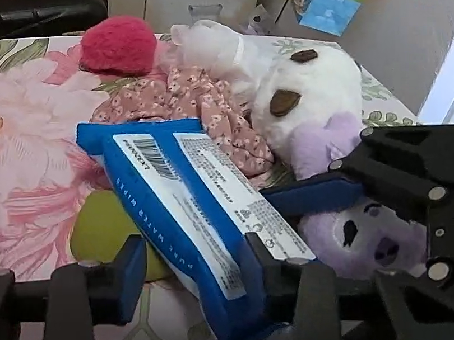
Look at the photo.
1. In a mirror-image copy of this photo, is the red fuzzy ball to the right or left of the white-purple plush?
right
2. If the white-purple plush slid into the red fuzzy ball, which way would the red fuzzy ball get knocked from the camera's view, right or left?
left
